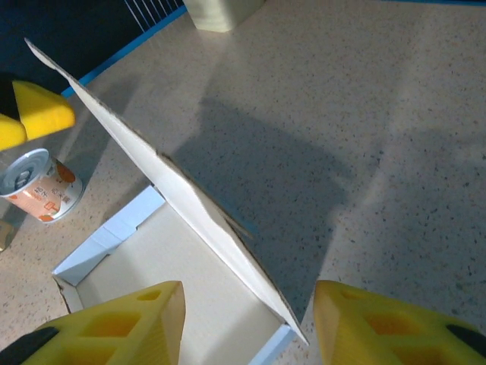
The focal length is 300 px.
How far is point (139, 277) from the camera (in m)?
0.285
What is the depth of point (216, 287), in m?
0.253
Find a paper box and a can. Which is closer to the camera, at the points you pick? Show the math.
Paper box: pixel (172, 235), depth: about 30.3 cm
Can: pixel (38, 184), depth: about 34.7 cm
Compare the depths: 30.3 < 34.7
Closer: paper box
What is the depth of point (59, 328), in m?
0.064
